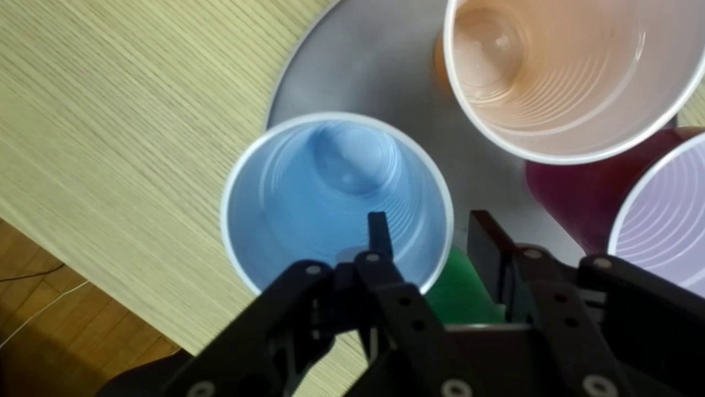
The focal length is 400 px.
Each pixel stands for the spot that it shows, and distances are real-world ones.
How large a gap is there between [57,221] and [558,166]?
1.108ft

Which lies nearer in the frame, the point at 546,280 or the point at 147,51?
the point at 546,280

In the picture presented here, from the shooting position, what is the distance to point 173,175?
0.929 feet

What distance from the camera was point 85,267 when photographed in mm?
305

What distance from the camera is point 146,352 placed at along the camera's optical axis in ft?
4.02

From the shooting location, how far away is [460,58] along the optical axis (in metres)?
0.25

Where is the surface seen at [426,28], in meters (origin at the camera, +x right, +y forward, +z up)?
(0.043, 0.244, 0.102)

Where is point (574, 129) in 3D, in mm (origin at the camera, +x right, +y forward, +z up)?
(91, 168, 29)

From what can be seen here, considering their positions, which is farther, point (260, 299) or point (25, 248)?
point (25, 248)

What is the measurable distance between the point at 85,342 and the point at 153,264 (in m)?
1.19

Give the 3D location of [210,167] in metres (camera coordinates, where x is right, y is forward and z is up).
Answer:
(-0.100, 0.280, 0.021)

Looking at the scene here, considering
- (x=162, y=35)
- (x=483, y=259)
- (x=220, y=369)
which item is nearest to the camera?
(x=220, y=369)

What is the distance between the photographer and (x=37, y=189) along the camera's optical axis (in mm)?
289

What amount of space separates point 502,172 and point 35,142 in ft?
1.05

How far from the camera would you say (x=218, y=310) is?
0.32 metres

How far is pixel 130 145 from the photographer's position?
277 millimetres

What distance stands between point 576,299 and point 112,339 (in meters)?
1.42

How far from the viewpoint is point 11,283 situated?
1.17m

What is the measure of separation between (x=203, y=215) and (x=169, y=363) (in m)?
0.33

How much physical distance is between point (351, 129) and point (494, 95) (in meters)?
0.09

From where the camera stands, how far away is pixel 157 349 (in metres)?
1.22

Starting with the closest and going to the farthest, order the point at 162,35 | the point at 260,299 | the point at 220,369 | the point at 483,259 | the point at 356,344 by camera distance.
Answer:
the point at 220,369 → the point at 260,299 → the point at 483,259 → the point at 162,35 → the point at 356,344
